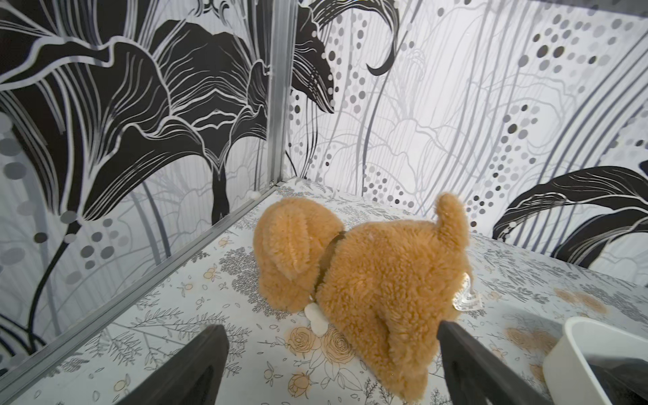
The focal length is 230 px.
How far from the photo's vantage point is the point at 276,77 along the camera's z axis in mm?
488

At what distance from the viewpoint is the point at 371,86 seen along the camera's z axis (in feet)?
1.532

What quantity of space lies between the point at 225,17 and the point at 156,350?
0.406 metres

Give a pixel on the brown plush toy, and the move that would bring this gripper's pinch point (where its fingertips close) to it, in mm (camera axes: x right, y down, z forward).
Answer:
(378,273), offset (44, 5, 101)

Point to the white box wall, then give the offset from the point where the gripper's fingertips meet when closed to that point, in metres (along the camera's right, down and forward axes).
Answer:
(589, 350), offset (0.295, 0.104, 0.160)

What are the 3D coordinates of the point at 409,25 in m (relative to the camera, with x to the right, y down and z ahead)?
(0.147, -0.302, 0.411)

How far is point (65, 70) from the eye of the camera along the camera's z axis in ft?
0.628

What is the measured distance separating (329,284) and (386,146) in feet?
1.189

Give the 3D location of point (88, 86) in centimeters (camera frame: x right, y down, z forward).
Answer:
(-22.0, -10.1, 20.8)

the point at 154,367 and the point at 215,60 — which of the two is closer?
the point at 154,367

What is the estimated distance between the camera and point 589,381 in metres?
0.191

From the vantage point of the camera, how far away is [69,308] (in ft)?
0.803

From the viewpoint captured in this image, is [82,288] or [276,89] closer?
[82,288]

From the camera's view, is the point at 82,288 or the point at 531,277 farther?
the point at 531,277

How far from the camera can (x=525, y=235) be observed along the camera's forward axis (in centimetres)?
48.8

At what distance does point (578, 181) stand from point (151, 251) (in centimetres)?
74.1

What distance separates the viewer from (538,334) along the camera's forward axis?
1.022 feet

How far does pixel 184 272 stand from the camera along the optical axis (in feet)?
0.944

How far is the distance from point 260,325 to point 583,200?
609 mm
